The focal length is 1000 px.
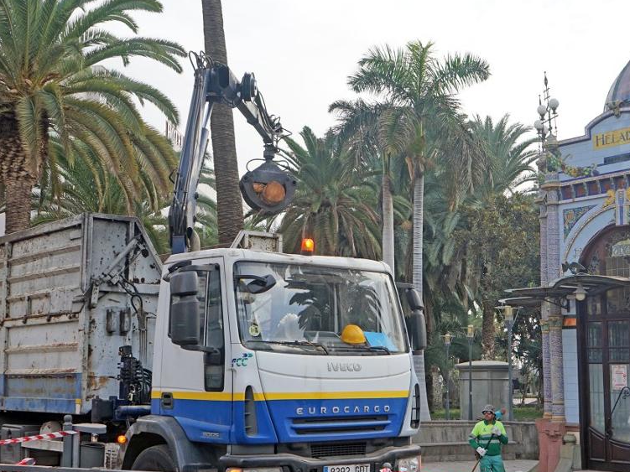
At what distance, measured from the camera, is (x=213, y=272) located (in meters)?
8.70

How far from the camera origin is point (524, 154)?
36554 millimetres

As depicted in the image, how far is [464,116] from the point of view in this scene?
27638 millimetres

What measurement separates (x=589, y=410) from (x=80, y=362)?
34.1 feet

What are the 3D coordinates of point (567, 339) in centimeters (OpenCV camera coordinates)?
(454, 185, 1794)

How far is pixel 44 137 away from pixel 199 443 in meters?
12.2

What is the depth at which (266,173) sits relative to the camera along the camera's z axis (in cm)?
1123

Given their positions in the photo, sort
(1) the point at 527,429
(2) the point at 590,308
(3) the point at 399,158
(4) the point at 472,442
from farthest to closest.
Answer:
(3) the point at 399,158
(1) the point at 527,429
(2) the point at 590,308
(4) the point at 472,442

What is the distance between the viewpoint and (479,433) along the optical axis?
47.5 ft

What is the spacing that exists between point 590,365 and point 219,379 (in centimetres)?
1086

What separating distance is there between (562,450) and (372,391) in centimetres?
996

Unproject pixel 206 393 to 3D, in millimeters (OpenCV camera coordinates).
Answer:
(-911, 1329, 8529)

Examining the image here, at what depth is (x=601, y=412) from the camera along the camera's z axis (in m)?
17.3

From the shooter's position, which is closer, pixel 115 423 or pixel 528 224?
pixel 115 423

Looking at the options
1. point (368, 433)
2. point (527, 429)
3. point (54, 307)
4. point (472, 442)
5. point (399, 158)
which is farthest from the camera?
point (399, 158)

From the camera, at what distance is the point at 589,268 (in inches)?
710

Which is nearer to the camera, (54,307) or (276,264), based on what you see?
(276,264)

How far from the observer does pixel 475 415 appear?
2656 centimetres

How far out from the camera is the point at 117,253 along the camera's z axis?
10627 millimetres

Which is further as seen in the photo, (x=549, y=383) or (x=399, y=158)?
(x=399, y=158)

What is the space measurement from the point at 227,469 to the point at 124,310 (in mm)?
2871

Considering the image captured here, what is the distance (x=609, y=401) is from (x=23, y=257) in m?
10.5

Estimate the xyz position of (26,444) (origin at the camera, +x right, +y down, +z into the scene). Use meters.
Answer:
(-3.16, 2.28, 11.15)
